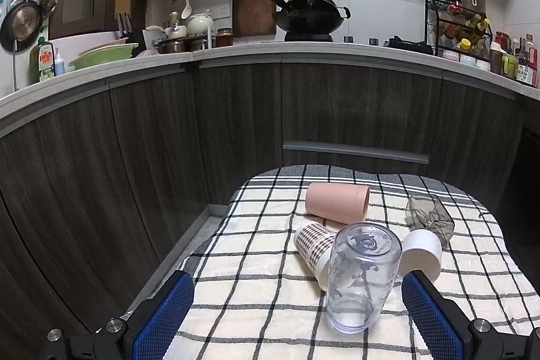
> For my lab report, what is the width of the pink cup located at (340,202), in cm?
6.7 cm
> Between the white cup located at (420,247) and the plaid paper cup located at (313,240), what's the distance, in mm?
146 mm
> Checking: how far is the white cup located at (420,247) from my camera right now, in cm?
30.2 cm
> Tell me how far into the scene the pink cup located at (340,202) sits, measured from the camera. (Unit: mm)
423 mm
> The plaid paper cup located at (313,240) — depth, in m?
0.336 m
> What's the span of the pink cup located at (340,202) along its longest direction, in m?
0.110 m
